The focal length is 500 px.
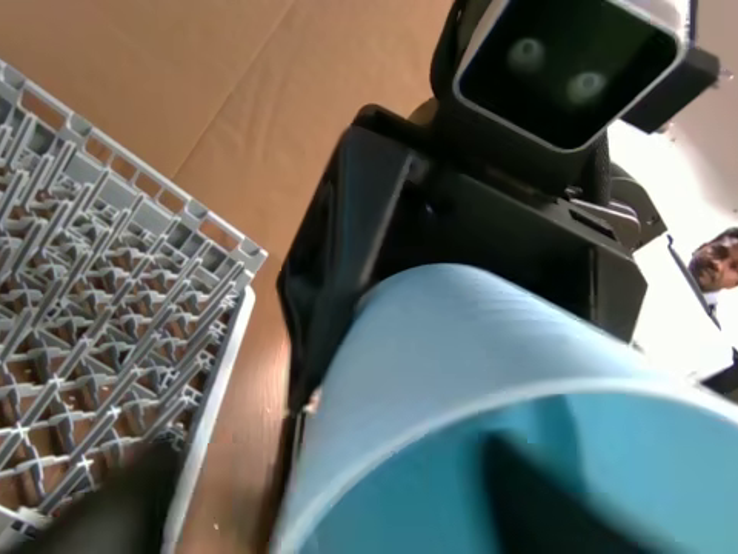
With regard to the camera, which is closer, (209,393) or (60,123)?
(209,393)

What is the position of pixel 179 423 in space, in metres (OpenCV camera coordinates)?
(-0.209, 0.162, 0.534)

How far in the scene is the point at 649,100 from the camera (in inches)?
5.30

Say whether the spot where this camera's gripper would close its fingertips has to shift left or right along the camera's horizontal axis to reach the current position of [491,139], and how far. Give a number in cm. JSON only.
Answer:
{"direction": "right", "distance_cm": 4.5}

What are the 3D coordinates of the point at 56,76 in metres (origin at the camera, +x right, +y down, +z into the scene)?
(-0.518, -0.332, 0.785)

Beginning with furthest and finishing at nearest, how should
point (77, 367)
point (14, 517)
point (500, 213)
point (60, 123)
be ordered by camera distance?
point (60, 123), point (77, 367), point (14, 517), point (500, 213)

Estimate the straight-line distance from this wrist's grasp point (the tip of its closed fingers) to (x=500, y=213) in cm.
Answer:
10.0

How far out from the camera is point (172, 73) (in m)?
0.794

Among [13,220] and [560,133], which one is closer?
[560,133]

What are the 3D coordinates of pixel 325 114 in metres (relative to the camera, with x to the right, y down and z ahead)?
(-0.075, -0.271, 0.833)

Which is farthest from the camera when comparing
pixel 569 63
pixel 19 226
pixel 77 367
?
pixel 19 226

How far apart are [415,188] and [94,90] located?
841 millimetres

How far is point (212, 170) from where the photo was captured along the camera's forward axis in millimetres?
878

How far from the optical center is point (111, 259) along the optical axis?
637 millimetres

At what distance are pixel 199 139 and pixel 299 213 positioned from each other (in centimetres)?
21.8

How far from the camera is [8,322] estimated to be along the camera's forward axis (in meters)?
0.468

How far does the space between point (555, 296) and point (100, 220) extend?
66.0cm

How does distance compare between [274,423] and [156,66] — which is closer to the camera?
[274,423]

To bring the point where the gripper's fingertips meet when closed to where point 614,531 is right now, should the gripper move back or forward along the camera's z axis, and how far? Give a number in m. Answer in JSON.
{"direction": "back", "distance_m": 0.036}

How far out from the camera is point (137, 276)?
0.624 m

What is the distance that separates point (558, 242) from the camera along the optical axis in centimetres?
16.1

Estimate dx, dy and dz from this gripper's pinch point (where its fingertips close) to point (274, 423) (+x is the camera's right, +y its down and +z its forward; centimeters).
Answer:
(-12.3, 16.7, 58.0)

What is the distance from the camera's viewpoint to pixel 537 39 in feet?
0.414

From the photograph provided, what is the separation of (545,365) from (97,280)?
638 millimetres

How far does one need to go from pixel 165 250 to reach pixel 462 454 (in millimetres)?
692

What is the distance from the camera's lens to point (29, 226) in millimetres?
561

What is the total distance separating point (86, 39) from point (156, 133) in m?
0.173
